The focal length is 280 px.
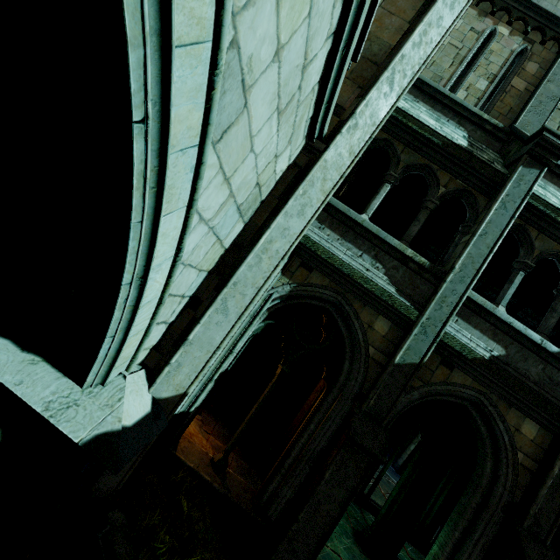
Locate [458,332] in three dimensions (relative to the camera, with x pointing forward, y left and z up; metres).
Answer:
(5.21, -3.31, -0.97)

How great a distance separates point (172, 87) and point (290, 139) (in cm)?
233

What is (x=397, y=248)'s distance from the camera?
534 cm

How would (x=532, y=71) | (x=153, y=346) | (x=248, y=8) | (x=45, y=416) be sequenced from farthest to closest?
(x=532, y=71), (x=153, y=346), (x=45, y=416), (x=248, y=8)

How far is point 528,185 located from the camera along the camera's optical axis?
540 cm

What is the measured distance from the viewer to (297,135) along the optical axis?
11.8 feet

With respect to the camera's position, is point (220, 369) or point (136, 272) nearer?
point (136, 272)

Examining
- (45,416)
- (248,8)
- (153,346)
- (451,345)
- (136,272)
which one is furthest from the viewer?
(451,345)

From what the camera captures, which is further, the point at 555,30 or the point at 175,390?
the point at 555,30

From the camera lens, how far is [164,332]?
3.88 m

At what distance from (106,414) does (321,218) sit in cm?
457

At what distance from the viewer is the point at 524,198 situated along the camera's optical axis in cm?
534

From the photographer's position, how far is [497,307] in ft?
17.9

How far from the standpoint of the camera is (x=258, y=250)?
3920mm

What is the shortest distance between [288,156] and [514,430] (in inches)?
244

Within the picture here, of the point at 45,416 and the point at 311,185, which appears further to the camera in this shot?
the point at 311,185

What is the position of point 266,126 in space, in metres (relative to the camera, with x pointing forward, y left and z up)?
(2.69, 0.13, 1.47)

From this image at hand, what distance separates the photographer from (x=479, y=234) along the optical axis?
208 inches

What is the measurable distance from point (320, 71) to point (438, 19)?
323cm

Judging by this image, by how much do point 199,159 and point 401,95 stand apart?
4157 mm

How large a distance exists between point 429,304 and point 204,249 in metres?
4.11

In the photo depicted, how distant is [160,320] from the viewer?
3428 millimetres

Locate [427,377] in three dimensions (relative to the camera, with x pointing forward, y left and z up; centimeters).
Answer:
(521, -274, -182)
